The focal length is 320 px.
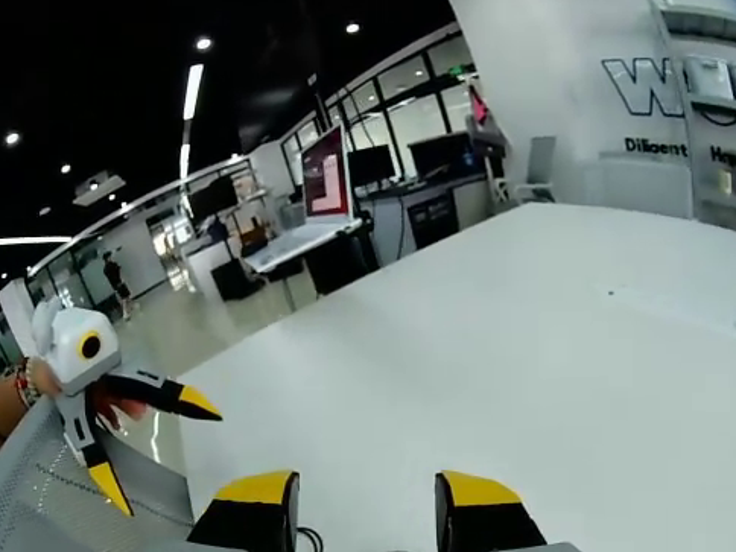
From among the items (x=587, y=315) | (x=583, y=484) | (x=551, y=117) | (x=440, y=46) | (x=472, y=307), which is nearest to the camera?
(x=583, y=484)

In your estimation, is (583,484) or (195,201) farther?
(195,201)

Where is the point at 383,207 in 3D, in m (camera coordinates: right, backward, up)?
(0.105, -2.104, 0.456)

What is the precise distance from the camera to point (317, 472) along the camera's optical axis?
251mm

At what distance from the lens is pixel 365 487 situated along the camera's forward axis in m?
0.22

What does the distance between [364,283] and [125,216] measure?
540.8 cm

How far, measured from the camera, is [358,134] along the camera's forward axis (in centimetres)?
437.2

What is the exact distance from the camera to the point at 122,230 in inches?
163.83

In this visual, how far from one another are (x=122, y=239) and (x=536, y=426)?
580.9 cm

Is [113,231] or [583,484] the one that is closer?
[583,484]

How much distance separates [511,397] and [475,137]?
2362 millimetres

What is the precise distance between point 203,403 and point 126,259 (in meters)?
5.52

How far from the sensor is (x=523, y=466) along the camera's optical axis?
0.20 metres

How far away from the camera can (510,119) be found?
2.03 metres

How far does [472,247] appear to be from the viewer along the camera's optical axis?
72.7 centimetres

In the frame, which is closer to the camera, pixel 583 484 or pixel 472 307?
pixel 583 484

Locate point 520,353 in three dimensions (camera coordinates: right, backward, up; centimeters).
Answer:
(17.6, -33.1, -8.5)

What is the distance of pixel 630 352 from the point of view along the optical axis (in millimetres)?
263

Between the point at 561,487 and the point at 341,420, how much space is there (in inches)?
8.91

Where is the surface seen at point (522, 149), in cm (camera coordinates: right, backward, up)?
(112.7, -206.1, 96.7)

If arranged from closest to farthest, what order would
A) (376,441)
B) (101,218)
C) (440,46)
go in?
(376,441) < (440,46) < (101,218)

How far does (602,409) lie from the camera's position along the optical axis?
21.5 cm

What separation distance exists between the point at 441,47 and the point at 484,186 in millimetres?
1962
